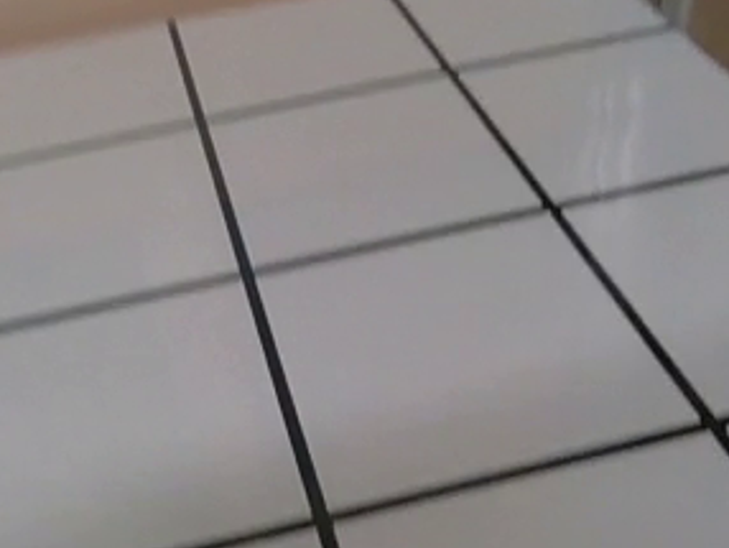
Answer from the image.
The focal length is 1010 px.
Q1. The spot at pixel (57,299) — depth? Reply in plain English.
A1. That's 308 mm.

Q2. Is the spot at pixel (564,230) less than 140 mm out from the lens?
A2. No

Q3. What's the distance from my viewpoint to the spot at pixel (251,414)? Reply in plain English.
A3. That's 264 mm.

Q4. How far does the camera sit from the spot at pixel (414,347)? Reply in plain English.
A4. About 281 mm.

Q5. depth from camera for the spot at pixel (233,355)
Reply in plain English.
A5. 283 mm.

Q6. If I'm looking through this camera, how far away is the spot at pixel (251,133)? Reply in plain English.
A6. 379 mm from the camera.

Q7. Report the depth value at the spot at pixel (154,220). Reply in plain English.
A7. 339 mm.

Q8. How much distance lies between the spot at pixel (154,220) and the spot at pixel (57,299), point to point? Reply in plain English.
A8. 47 mm

